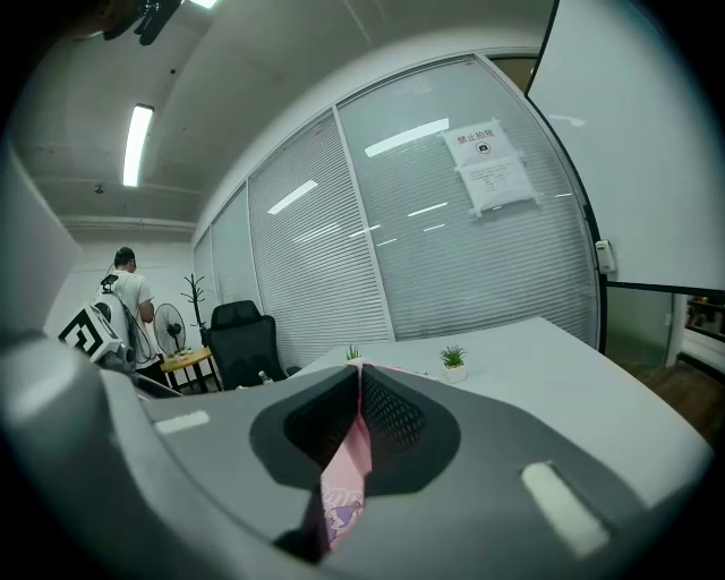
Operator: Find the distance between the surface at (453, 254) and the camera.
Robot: 72.9cm.
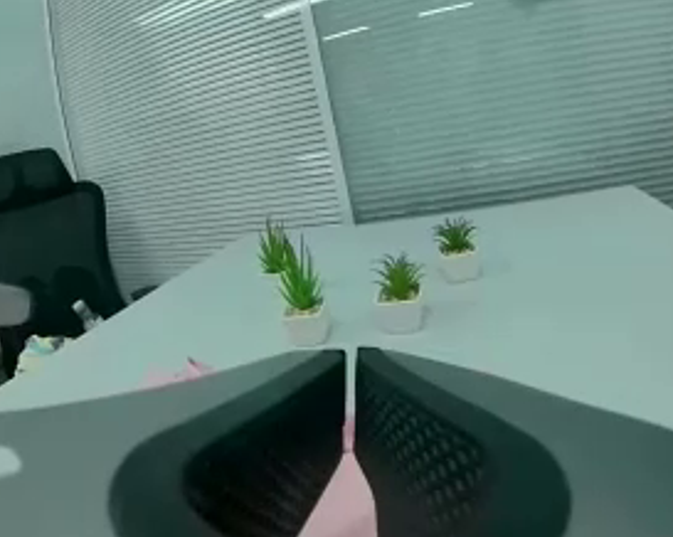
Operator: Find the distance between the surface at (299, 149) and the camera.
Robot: 96.0cm.
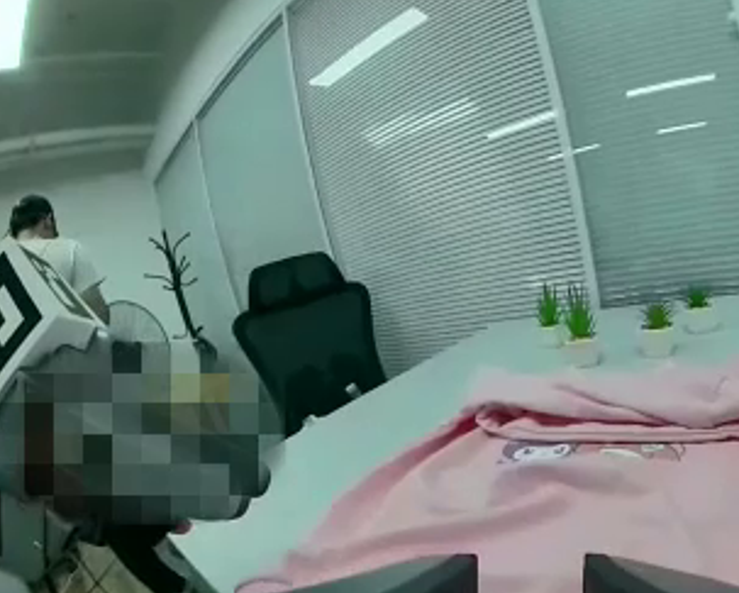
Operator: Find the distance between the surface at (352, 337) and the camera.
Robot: 150.6cm.
